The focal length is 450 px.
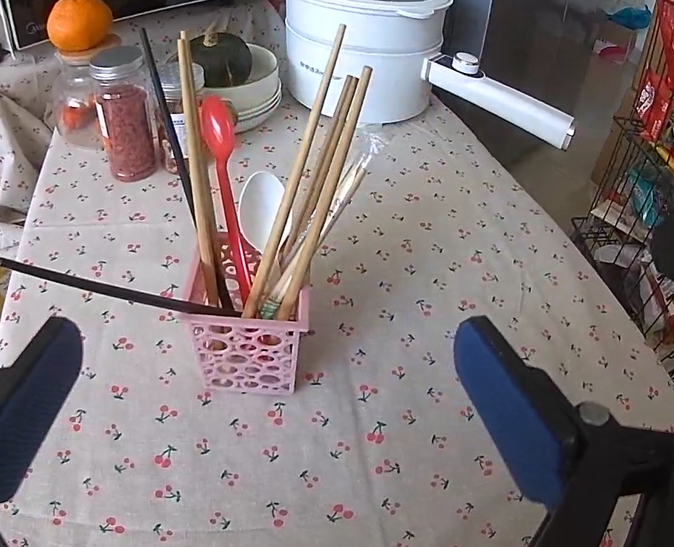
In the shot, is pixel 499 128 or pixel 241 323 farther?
pixel 499 128

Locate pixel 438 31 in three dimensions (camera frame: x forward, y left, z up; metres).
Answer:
(0.495, -0.139, 0.297)

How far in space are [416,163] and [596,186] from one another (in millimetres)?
855

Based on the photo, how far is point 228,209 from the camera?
0.278 meters

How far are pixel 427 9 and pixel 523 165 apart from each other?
757mm

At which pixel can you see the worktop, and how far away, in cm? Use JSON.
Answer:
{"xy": [359, 464], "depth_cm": 29.3}

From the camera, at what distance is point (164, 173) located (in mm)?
468

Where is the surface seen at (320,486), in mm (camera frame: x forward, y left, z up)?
(279, 6, -146)

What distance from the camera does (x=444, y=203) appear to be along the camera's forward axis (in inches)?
19.26

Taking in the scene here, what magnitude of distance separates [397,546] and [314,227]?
21.7 centimetres

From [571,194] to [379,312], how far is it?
0.910 meters

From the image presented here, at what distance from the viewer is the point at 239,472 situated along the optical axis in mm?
279

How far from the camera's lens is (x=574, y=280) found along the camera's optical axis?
0.419m

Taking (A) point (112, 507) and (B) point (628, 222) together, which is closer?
(A) point (112, 507)

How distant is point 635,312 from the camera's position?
51.2 cm

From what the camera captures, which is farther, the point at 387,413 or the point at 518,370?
the point at 387,413

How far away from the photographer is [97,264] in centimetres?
37.3

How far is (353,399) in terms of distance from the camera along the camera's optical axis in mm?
327

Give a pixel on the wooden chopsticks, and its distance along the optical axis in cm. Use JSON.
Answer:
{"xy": [327, 185], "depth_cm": 26.3}

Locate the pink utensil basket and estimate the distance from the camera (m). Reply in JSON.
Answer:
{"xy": [254, 345], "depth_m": 0.272}

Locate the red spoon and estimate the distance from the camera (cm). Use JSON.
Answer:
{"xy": [218, 129], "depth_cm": 27.8}
